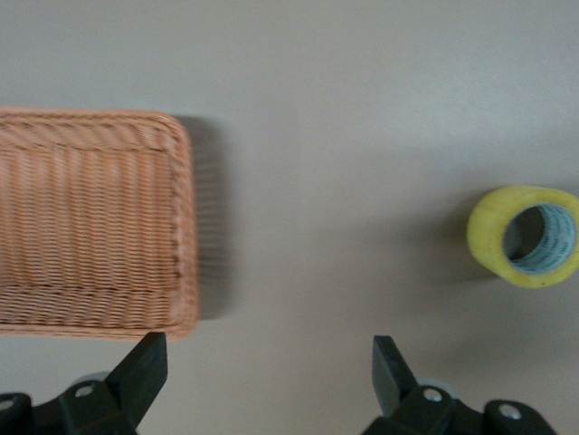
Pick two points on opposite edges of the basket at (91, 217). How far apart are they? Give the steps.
Real span ≈ 24.5 cm
Edges: (99, 111), (99, 336)
Span in the image = 336 - 111 = 225 px
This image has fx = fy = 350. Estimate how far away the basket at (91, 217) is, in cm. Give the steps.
Depth = focal length · real span / span in the image = 350 · 24.5 / 225 = 38.1 cm
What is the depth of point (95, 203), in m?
0.418
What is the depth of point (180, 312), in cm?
40.5
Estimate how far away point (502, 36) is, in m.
0.379
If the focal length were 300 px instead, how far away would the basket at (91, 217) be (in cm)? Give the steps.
Depth = focal length · real span / span in the image = 300 · 24.5 / 225 = 32.7 cm
